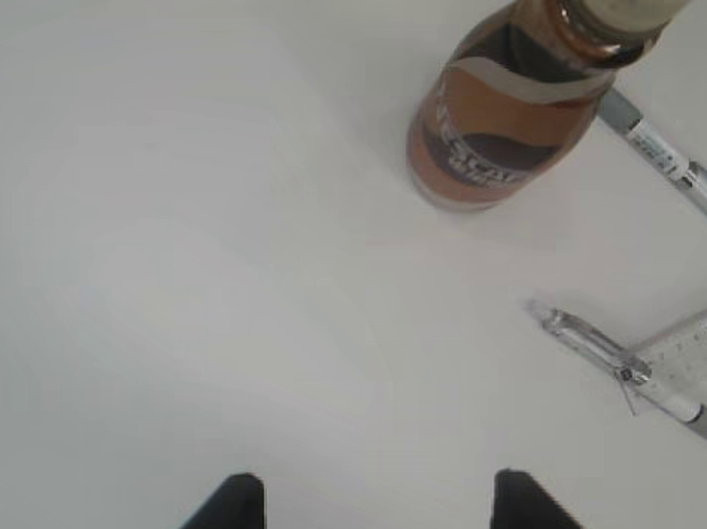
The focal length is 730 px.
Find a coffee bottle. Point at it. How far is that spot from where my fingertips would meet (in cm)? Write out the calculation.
Where the fingertips would meet: at (380, 525), depth ≈ 12.0 cm
Coffee bottle: at (509, 105), depth ≈ 24.4 cm
Ahead = object depth - fingertip depth = 24.4 - 12.0 = 12.4 cm
Right of the fingertips ≈ 4.5 cm
Down from the fingertips ≈ -10.7 cm
Distance = sqrt(ahead^2 + right^2 + down^2) = sqrt(12.4^2 + 4.5^2 + (-10.7)^2) = 17.0 cm
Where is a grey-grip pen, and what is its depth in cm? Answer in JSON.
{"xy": [698, 185], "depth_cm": 36.0}
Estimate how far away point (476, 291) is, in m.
0.34
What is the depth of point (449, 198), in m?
0.33
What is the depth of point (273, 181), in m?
0.33
